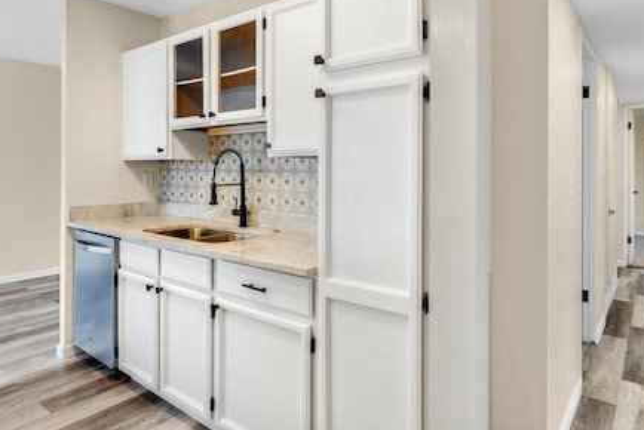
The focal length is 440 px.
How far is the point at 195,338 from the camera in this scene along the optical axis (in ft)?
7.42

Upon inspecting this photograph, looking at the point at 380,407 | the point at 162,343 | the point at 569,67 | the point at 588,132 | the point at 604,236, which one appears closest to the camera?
the point at 380,407

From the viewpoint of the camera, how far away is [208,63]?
9.06 feet

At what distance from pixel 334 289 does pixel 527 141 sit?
3.27 feet

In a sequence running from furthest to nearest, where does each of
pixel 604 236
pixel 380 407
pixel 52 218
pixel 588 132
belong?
pixel 52 218
pixel 604 236
pixel 588 132
pixel 380 407

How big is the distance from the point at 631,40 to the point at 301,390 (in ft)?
9.54

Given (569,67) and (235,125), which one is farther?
(235,125)

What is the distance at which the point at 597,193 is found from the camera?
10.3ft

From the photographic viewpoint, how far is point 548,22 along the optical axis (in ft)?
5.49

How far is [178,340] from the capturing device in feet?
7.76

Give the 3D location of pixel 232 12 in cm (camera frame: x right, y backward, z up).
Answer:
(-61, -302, 139)

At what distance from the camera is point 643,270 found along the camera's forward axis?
530 centimetres

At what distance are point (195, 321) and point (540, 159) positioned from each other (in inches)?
69.0

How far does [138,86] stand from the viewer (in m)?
3.26

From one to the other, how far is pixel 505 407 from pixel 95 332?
2.47 m

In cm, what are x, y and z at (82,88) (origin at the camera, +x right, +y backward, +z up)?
(-166, -319, 89)

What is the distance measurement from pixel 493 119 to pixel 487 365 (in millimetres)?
1066

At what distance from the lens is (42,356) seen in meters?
3.24

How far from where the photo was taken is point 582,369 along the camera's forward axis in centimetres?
272

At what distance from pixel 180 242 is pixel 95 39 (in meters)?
1.87

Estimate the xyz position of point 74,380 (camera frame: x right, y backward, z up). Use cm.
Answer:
(-149, -289, -100)

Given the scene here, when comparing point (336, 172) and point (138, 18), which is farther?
point (138, 18)
